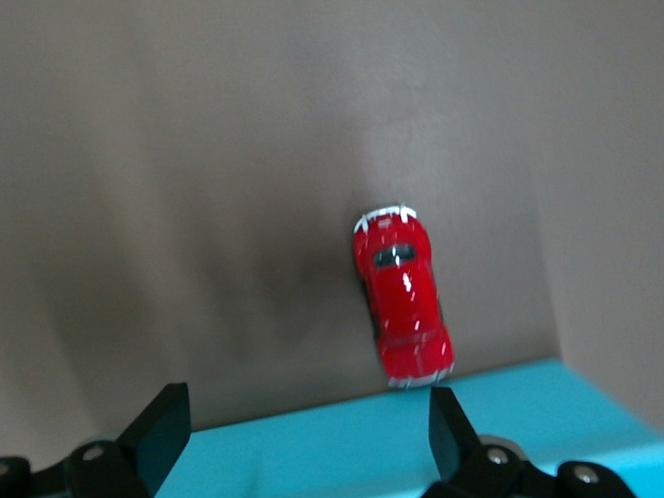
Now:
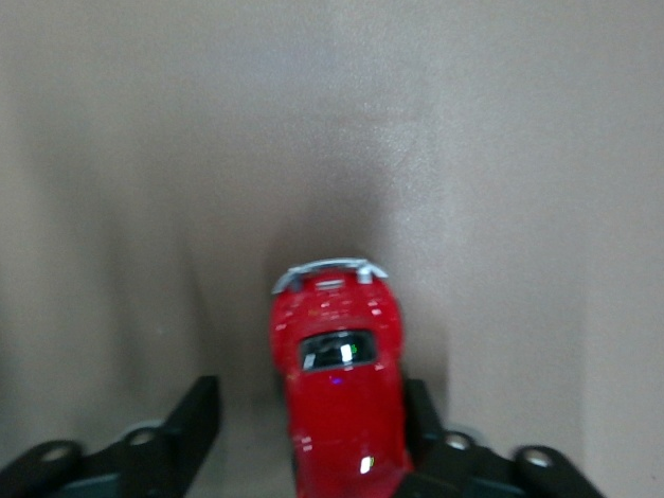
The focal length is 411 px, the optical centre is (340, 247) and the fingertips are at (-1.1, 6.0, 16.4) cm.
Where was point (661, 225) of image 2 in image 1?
[577, 154]
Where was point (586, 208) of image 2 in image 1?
[525, 154]
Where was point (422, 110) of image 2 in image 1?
[411, 113]
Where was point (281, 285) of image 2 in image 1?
[357, 226]
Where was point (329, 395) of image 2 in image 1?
[393, 282]
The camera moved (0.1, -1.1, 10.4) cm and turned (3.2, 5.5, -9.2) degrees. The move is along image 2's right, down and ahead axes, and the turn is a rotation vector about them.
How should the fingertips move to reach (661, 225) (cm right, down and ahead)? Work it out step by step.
Same point in image 1: (577, 154)
Lens distortion: small
Corrected for the turn = (577, 154) rotated by (-3.2, -5.5, 9.2) degrees = (535, 215)
Shift in x = 535 - 661 = -126 px
Pixels from centre = 535 - 340 = 195 px
Depth = (focal length × move right - pixels from centre × move ahead) / shift = (411 × 0.1 - 195 × 10.4) / (-126) = (41.1 - 2028) / (-126) = -1986.9 / (-126) = 15.8 cm
Right of the camera ≈ 12.5 cm
Down from the camera ≈ -0.9 cm
Offset = (right, down, depth) - fingertips = (12.5, -0.9, 15.8) - (-1.1, 6.0, 16.4) = (13.6, -6.9, -0.6) cm
Between the fingers? no
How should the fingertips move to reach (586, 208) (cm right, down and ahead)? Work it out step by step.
Same point in image 1: (525, 154)
Lens distortion: small
Corrected for the turn = (525, 154) rotated by (-3.2, -5.5, 9.2) degrees = (488, 207)
Shift in x = 488 - 586 = -98 px
Pixels from centre = 488 - 340 = 148 px
Depth = (focal length × move right - pixels from centre × move ahead) / shift = (411 × 0.1 - 148 × 10.4) / (-98) = (41.1 - 1539.2) / (-98) = -1498.1 / (-98) = 15.3 cm
Right of the camera = (x - centre x) × depth / focal length = (586 - 340) × 15.3 / 411 = 9.2 cm
Down from the camera = (y - centre y) × depth / focal length = (208 - 247) × 15.3 / 411 = -1.5 cm
Offset = (right, down, depth) - fingertips = (9.2, -1.5, 15.3) - (-1.1, 6.0, 16.4) = (10.3, -7.5, -1.1) cm
Between the fingers? no
